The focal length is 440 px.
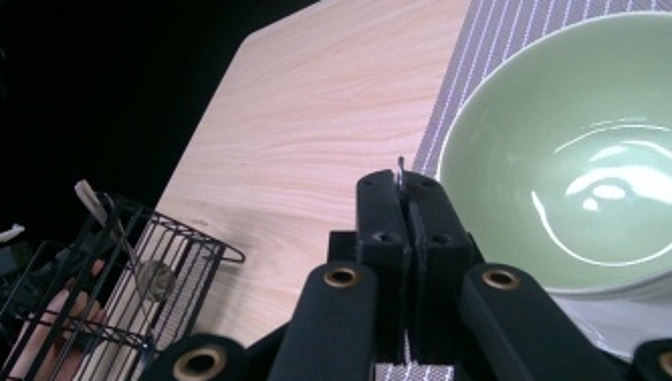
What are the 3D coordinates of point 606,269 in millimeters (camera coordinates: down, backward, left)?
(35, -191, -120)

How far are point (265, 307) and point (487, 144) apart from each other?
24.5 cm

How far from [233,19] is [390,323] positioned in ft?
4.701

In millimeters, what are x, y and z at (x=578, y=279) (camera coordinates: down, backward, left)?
(39, -189, -106)

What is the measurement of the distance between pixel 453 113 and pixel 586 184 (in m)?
0.126

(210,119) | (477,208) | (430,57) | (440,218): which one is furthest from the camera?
(210,119)

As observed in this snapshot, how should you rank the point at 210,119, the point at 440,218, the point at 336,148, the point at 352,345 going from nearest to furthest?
the point at 352,345 < the point at 440,218 < the point at 336,148 < the point at 210,119

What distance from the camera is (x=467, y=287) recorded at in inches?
2.78

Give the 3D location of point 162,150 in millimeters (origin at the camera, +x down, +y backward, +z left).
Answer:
(-116, -1265, 495)

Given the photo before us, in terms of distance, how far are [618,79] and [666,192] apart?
0.178 ft

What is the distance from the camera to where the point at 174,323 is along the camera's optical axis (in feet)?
1.574

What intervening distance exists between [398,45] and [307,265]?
220mm

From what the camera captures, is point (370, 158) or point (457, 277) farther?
point (370, 158)

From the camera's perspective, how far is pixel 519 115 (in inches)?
8.41

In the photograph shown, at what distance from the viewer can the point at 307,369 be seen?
0.175 feet

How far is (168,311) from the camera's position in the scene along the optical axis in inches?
19.66

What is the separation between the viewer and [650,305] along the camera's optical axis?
0.181 m

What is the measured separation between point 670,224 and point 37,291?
534 mm

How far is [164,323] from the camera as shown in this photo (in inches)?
19.45

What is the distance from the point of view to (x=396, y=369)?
0.259m

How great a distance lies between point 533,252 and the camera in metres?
0.201

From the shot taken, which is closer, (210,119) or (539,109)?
(539,109)

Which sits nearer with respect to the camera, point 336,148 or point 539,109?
point 539,109
